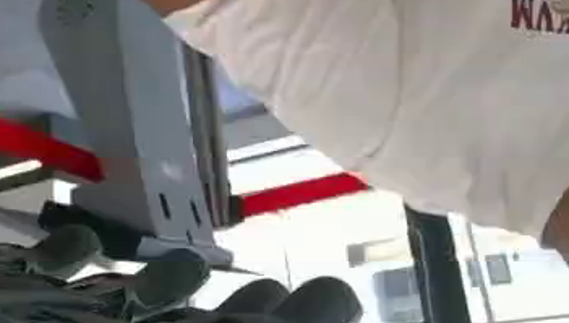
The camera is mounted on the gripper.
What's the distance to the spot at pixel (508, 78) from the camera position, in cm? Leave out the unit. 60.1
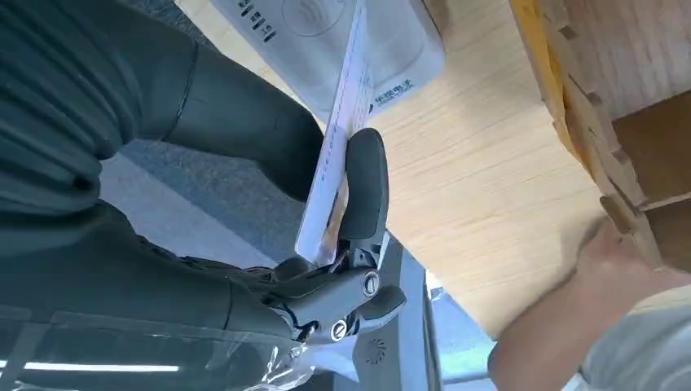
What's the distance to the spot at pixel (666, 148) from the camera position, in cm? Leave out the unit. 15.0
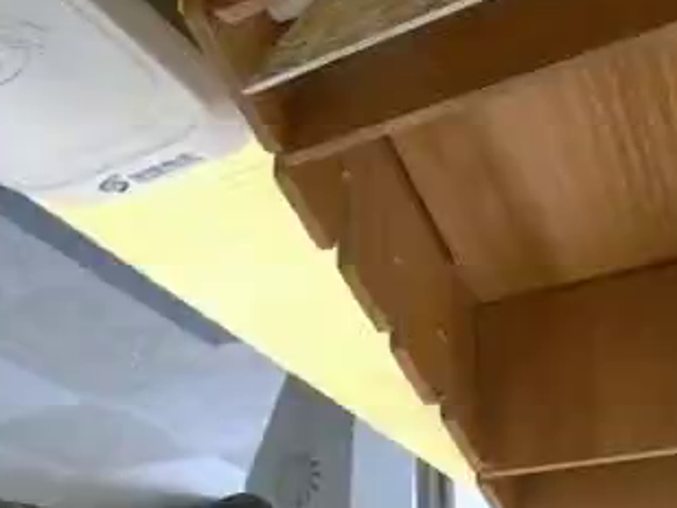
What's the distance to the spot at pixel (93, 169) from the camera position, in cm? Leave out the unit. 29.6
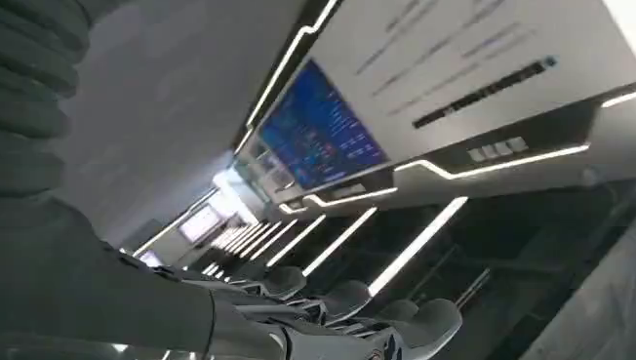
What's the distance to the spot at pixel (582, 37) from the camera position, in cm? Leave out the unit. 245.8
